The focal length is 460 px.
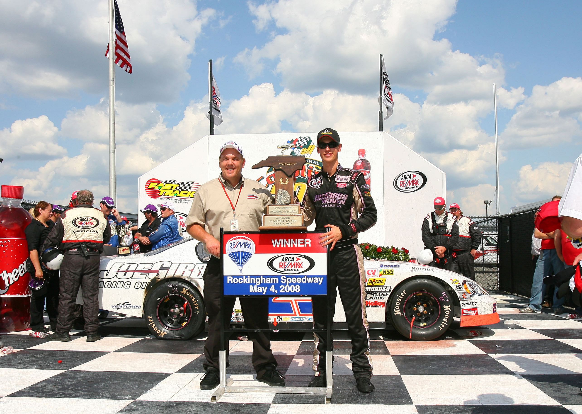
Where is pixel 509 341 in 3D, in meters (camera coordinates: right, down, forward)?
(2.40, 1.47, 5.00)

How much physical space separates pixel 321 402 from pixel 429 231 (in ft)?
14.9

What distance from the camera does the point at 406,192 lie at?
9133 millimetres

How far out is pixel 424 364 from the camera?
158 inches

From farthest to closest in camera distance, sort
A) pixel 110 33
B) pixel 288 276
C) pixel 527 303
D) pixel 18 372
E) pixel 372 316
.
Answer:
pixel 110 33
pixel 527 303
pixel 372 316
pixel 18 372
pixel 288 276

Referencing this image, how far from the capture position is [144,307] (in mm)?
5141

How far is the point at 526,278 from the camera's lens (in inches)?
366

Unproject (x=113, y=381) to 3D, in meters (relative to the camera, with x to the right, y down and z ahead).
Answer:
(-1.37, 1.35, 3.53)

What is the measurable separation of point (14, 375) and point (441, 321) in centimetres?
408

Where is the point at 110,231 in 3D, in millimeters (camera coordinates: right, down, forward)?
(-2173, 294, 5496)

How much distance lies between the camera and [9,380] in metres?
3.59

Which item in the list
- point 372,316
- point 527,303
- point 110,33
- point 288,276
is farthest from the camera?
point 110,33

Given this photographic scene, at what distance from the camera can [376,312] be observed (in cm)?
499

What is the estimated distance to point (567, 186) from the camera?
8.39 ft

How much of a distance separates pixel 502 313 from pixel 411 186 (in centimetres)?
304

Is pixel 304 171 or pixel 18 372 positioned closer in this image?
pixel 18 372

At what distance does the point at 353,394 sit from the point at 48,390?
2211 mm

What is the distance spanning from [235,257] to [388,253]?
8.65 feet

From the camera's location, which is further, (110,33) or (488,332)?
(110,33)

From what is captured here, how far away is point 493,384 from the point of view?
11.1 ft

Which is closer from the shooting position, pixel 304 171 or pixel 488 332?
pixel 488 332

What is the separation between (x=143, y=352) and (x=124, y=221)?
4.46 metres

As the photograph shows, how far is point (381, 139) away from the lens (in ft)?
29.7
